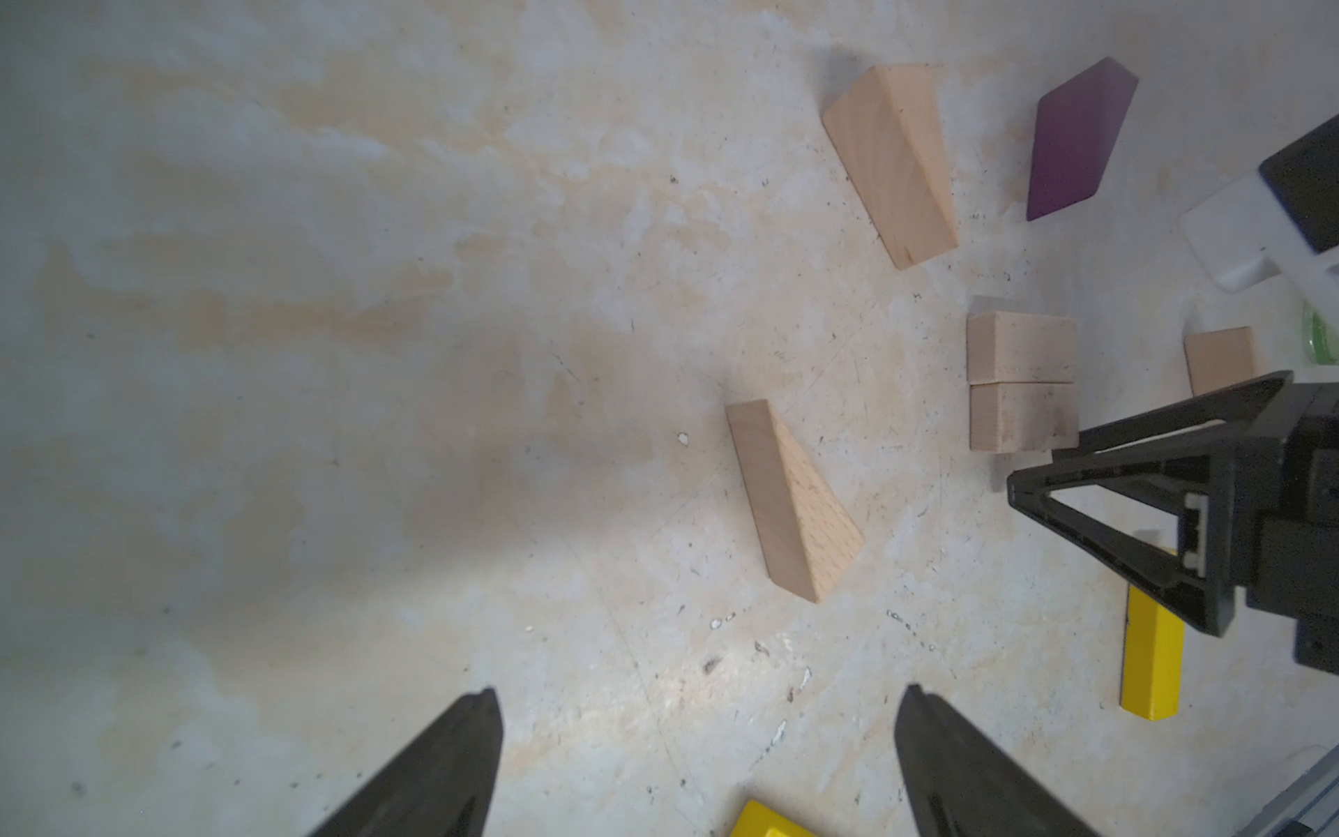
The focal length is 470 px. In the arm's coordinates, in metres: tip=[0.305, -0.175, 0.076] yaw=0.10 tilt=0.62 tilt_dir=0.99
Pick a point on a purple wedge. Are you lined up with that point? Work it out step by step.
Purple wedge: pixel (1079, 141)
Going straight down, the gripper lands at: (602, 604)
Gap right in the picture ~ 0.206 m
Gap up in the picture ~ 0.173 m
Picture right, in the arm's axes = (cos(yaw), sin(yaw)) = (cos(0.10), sin(0.10)) = (0.995, 0.100)
Picture up, in the arm's axes = (-sin(yaw), cos(yaw)) = (-0.100, 0.995)
Move = gap right * picture right + gap up * picture up = 0.206 * (0.995, 0.100) + 0.173 * (-0.100, 0.995) = (0.188, 0.193) m
Goal = tip + move = (0.305, -0.175) + (0.188, 0.193) = (0.493, 0.018) m
Distance to move = sqrt(0.188**2 + 0.193**2) = 0.269 m
Lined up (within 0.02 m)? 0.269 >= 0.02, so no
